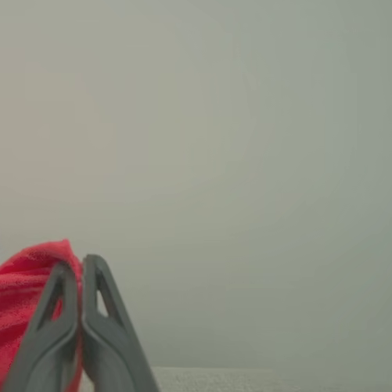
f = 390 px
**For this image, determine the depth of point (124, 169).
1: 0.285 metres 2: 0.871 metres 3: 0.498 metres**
3

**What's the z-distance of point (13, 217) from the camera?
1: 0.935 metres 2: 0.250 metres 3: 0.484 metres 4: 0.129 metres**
3

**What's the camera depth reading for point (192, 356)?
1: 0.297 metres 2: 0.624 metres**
2

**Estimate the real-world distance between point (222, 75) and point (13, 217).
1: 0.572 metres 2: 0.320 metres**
2

